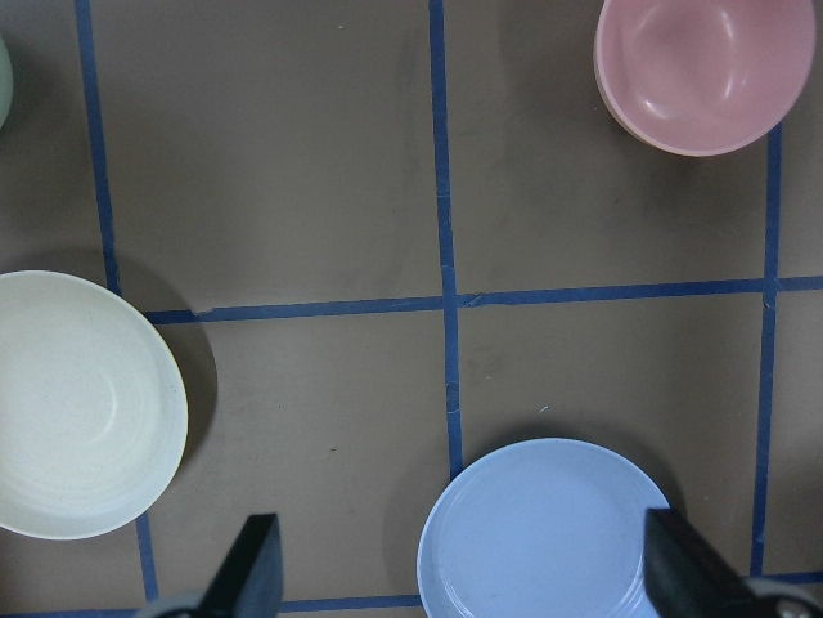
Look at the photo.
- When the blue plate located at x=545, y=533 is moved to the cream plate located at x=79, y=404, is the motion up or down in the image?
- up
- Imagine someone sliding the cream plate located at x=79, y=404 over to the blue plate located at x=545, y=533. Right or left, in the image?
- right
